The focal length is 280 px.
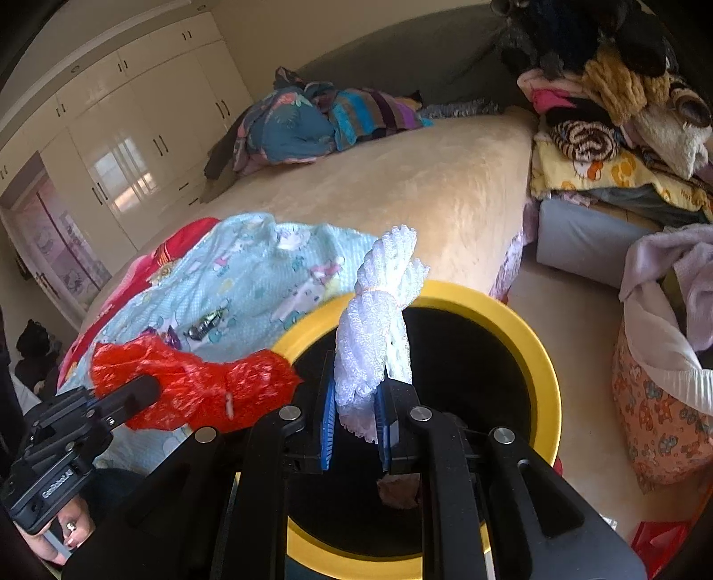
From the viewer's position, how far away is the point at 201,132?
222.1cm

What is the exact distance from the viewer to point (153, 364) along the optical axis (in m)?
0.117

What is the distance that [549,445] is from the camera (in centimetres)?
12.0

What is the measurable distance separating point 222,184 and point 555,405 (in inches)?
71.46

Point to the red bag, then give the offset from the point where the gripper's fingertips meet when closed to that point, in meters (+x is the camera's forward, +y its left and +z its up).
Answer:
[196,384], offset (-0.005, 0.086, -0.013)

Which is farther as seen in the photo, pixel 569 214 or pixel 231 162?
pixel 231 162

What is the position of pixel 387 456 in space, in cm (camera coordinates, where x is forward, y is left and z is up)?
(6.6, -0.9, -4.5)

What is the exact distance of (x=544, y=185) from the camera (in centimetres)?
61.7

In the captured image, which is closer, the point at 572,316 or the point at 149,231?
the point at 572,316

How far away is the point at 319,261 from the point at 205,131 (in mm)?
2976

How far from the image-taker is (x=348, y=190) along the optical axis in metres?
0.629

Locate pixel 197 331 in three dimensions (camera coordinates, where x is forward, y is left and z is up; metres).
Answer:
(0.361, 0.237, -0.059)

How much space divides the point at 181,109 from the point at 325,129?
2311 millimetres

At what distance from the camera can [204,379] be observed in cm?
12.8

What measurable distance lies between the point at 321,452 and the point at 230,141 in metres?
1.784

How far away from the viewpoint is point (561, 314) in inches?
25.71

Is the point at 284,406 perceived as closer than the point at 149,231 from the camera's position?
Yes

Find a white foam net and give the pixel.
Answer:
(379, 330)

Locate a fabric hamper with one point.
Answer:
(660, 411)

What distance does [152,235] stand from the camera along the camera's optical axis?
87.51 inches
